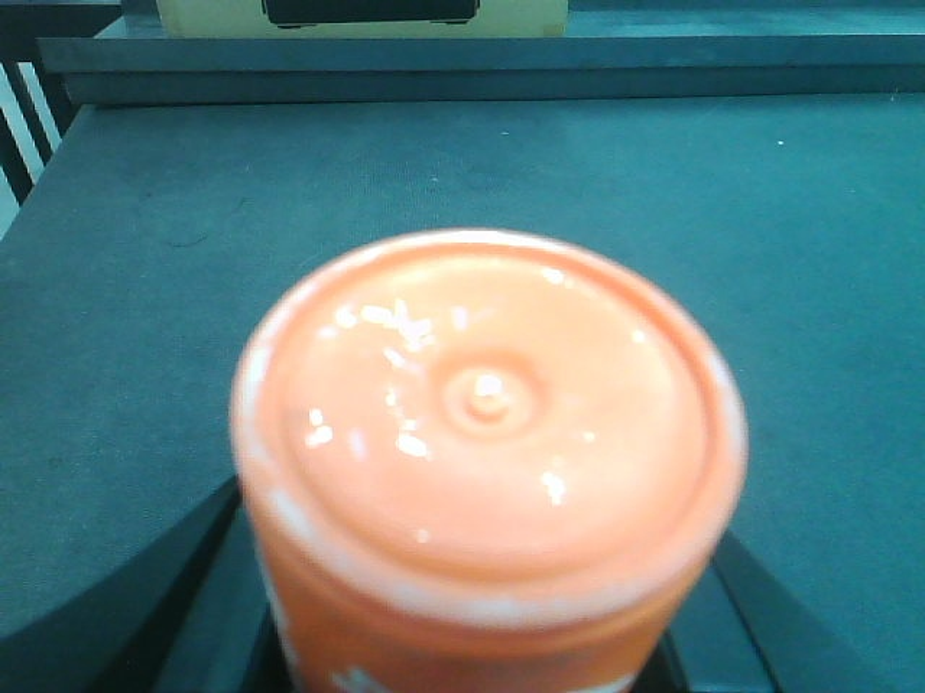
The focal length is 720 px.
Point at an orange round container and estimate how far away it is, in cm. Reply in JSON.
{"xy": [489, 432], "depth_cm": 7.7}
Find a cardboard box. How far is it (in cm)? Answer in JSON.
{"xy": [477, 28], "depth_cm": 84.9}
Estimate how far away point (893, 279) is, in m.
0.64
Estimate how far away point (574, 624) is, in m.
0.07
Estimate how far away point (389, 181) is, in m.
0.74
